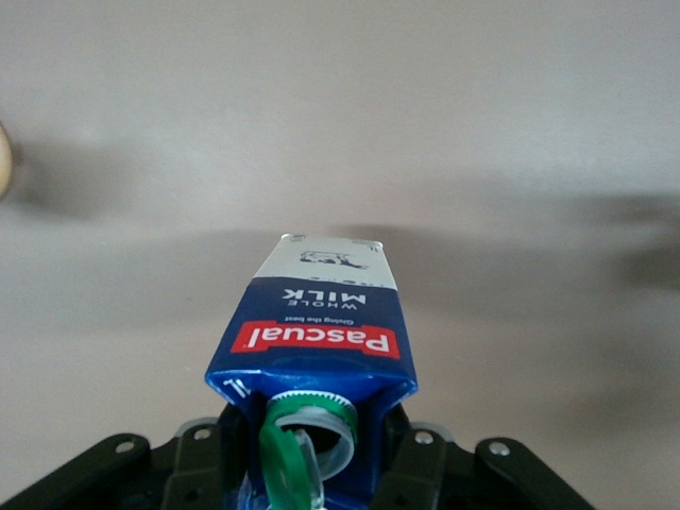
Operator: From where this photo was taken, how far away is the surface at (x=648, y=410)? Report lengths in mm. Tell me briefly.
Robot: Roughly 474 mm from the viewpoint.
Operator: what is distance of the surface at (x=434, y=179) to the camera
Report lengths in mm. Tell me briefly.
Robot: Somewhere near 419 mm.
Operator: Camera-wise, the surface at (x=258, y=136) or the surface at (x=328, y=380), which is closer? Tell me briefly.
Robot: The surface at (x=328, y=380) is in front.
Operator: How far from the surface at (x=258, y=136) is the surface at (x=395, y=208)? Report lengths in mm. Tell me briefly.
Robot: It comes to 156 mm.
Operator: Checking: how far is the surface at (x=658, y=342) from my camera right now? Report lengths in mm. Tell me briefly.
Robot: The camera is 458 mm from the surface at (x=658, y=342).
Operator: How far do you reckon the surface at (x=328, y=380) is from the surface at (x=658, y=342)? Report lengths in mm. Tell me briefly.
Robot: About 491 mm apart.
